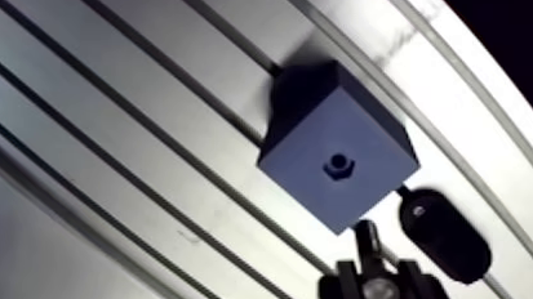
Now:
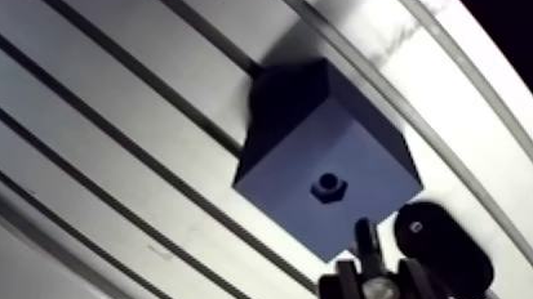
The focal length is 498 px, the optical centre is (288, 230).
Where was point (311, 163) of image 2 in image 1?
[323, 145]
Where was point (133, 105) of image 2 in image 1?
[168, 100]
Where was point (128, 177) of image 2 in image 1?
[161, 166]
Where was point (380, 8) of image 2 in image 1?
[381, 16]
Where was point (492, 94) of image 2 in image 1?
[483, 92]
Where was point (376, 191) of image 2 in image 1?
[380, 169]
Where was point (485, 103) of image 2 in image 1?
[477, 99]
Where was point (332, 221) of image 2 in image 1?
[341, 195]
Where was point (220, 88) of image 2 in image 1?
[245, 87]
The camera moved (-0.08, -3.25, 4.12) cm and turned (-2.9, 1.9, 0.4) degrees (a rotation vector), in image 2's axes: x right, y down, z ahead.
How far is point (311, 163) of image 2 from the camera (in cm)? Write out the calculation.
Same point in image 1: (323, 145)
Lens distortion: small
Without the rotation = (323, 145) rotated by (2.9, -1.9, -0.4) degrees = (306, 119)
Parallax in y = 119 - 163 = -44 px
Pixels from centre = 119 - 230 = -111 px
Depth = (focal length × move down - pixels from centre × move ahead) / parallax = (498 × (-3.25) - (-111) × 4.12) / (-44) = (-1618.5 - (-457.32)) / (-44) = -1161.18 / (-44) = 26.4 cm
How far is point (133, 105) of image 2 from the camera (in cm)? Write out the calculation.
Same point in image 1: (168, 100)
Lens distortion: too large to triangulate
Estimated depth ≈ 31.3 cm
